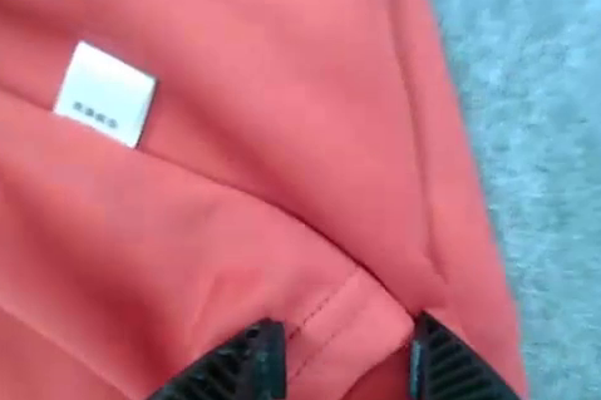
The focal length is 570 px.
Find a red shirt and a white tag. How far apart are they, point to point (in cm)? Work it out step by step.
Red shirt: pixel (176, 241), depth ≈ 13.2 cm
White tag: pixel (106, 93), depth ≈ 12.4 cm
Gap across the image ≈ 3.4 cm
Depth gap = 13.2 - 12.4 = 0.8 cm
Total distance = √(gap across the image² + depth gap²) = √(3.4² + 0.8²) = 3.5 cm
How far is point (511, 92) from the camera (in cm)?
12.2
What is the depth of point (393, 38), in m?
0.118
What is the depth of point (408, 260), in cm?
13.0
